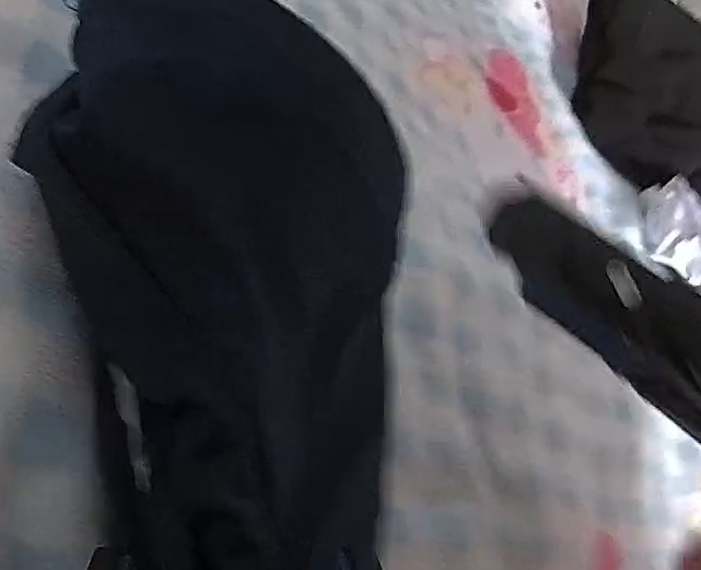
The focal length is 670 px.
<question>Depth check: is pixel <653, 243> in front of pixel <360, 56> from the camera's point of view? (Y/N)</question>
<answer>N</answer>
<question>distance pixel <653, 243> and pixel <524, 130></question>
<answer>The 3D distance between pixel <653, 243> and pixel <524, 130> comes to 15.5 cm.</answer>
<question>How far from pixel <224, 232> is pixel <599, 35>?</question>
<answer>Straight-line distance, pixel <599, 35> to pixel <224, 232>: 62.3 cm.</answer>
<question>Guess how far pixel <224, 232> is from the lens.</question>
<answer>The image puts pixel <224, 232> at a depth of 14.1 cm.</answer>
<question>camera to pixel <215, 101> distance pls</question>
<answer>In camera coordinates, pixel <215, 101> has a depth of 14.5 cm.</answer>
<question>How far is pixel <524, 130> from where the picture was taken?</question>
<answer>The estimated depth of pixel <524, 130> from the camera is 47.7 cm.</answer>
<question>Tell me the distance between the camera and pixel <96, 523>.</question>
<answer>Measured from the camera, pixel <96, 523> is 12.3 cm away.</answer>
